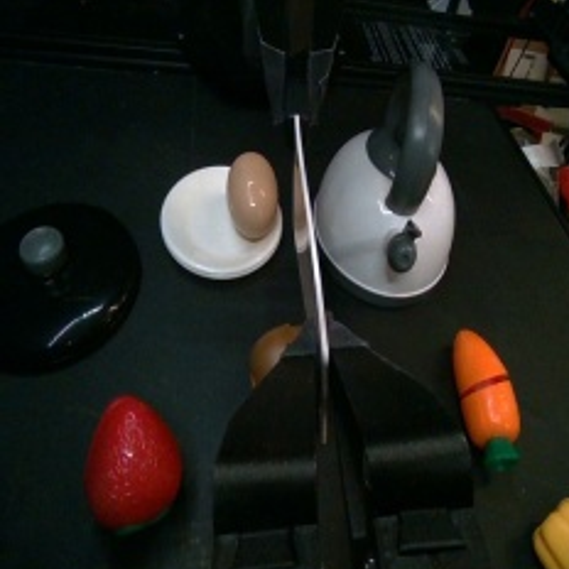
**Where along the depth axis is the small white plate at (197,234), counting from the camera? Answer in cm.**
About 34.1 centimeters.

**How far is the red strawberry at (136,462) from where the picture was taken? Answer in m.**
I'd estimate 0.202 meters.

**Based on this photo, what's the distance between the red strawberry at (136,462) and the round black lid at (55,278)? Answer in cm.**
It's about 14.6 centimeters.

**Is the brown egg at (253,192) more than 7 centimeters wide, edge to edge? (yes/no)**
No

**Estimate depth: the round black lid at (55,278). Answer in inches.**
The depth is 11.1 inches.

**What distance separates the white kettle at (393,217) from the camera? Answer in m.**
I'd estimate 0.304 meters.

